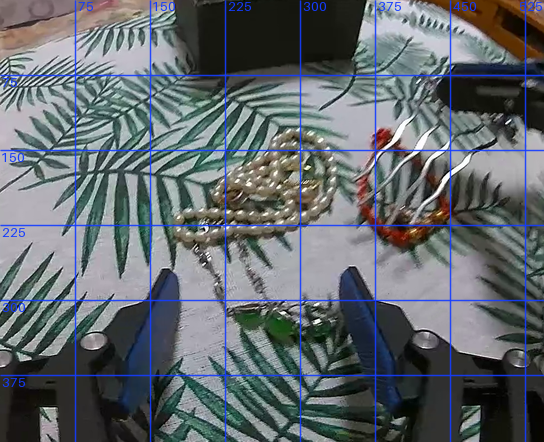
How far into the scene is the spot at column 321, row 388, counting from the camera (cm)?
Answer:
Estimated at 11.3 centimeters.
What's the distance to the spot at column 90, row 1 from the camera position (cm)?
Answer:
I'd estimate 145.8 centimeters.
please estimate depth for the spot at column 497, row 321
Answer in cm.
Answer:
The camera is 12.9 centimeters from the spot at column 497, row 321.
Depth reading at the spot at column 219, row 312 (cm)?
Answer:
12.7 centimeters or so.
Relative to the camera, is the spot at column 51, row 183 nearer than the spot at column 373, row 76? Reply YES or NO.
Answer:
YES.
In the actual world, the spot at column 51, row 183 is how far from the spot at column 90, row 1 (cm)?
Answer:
About 203.4 centimeters, straight-line.
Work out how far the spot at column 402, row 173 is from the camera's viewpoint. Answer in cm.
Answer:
Maybe 17.7 centimeters.
